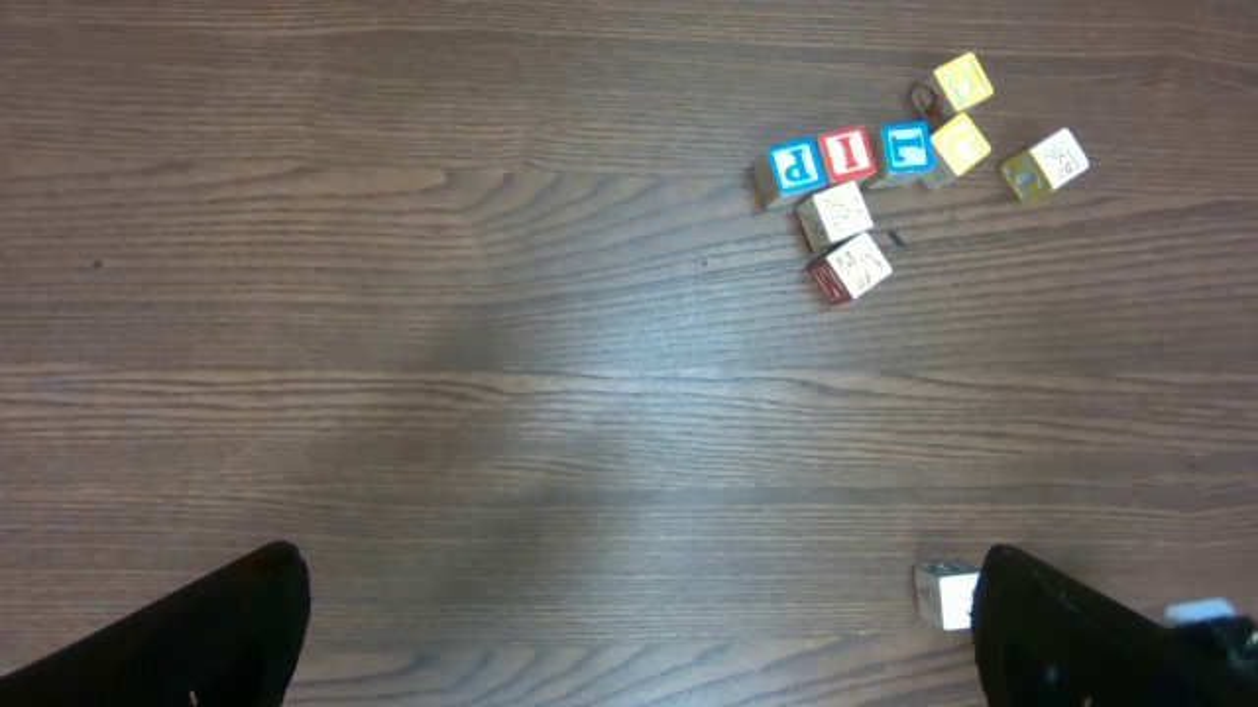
Q: If rows were numbered upward starting from the bottom edge, which of the yellow cube seen at column 954, row 89 or the pale wooden block seen at column 832, row 215 would be in a lower-numbered row? Return JSON.
A: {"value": "the pale wooden block"}
Q: Want the yellow cube seen at column 954, row 89 farther from the image centre? Push it from which side, right or left? Return JSON.
A: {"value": "left"}
Q: If a printer prints this photo starting from its bottom edge, which of the pale wooden block seen at column 832, row 215 or the yellow cube seen at column 954, row 89 gets printed first? Return JSON.
A: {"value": "the pale wooden block"}
